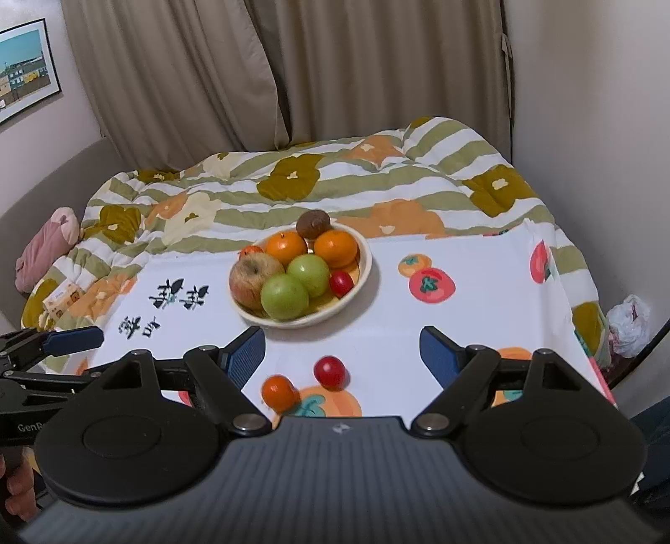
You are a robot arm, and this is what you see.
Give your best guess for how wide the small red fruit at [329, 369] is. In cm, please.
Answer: 3.3 centimeters
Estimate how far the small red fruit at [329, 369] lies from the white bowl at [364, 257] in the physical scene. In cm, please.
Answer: 16.6 centimeters
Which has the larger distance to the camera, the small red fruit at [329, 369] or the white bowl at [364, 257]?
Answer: the white bowl
